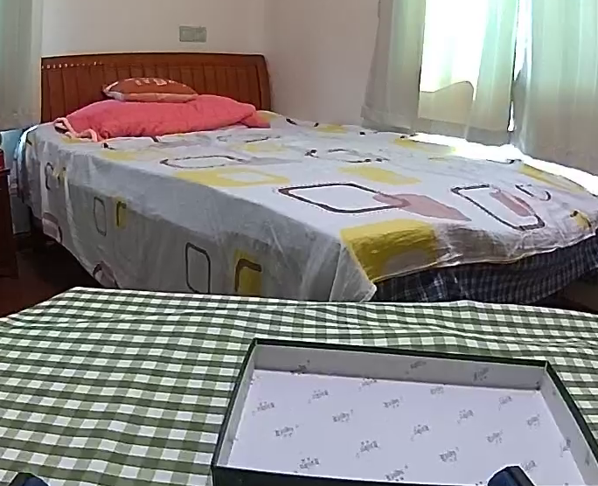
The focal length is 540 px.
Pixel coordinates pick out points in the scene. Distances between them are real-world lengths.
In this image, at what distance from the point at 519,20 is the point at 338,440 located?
200.4cm

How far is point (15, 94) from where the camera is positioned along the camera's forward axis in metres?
2.174

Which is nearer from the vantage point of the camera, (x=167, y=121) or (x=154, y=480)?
(x=154, y=480)

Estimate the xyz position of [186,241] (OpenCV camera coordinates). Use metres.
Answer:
(-0.244, -0.006, 1.160)

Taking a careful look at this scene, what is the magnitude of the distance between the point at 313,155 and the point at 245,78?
1598 mm

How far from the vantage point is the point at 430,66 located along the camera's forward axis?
2.210 meters

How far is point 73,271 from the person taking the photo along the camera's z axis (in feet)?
7.141

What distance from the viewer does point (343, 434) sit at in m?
0.462

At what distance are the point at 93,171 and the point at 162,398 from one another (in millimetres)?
1265

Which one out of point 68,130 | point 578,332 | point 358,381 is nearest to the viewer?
point 358,381

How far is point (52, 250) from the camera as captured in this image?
2358 mm

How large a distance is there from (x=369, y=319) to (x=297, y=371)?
196 mm

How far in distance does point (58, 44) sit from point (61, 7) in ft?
0.651

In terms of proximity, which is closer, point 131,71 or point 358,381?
point 358,381

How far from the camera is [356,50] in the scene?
8.664 feet

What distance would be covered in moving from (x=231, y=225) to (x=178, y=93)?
1.629m

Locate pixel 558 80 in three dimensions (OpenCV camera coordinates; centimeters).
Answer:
(96.8, -63.9, 179.4)

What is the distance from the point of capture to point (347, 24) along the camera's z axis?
2.647 meters

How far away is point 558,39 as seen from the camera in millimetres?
1758

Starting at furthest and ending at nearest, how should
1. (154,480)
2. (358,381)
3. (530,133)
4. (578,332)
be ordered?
(530,133)
(578,332)
(358,381)
(154,480)

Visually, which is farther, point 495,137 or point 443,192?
point 495,137

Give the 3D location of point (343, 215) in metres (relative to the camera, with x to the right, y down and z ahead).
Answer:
(0.078, -0.050, 0.956)

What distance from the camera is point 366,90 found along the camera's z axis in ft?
8.609
